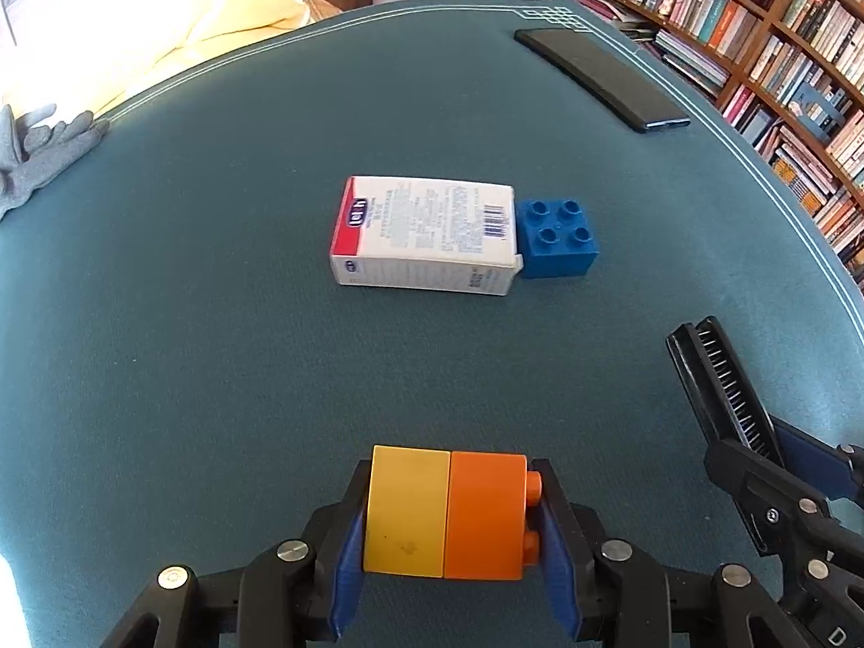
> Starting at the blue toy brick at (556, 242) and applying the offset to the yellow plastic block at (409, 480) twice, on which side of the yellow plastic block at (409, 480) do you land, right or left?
left
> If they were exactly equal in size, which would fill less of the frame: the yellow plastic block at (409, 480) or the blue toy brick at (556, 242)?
the blue toy brick
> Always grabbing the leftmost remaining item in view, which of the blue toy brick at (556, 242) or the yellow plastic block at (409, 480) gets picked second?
the blue toy brick
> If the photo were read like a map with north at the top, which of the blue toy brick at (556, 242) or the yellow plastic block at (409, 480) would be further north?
the blue toy brick
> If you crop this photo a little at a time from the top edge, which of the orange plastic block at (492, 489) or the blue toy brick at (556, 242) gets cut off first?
the blue toy brick
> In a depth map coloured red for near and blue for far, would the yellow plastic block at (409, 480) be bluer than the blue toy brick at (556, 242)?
no
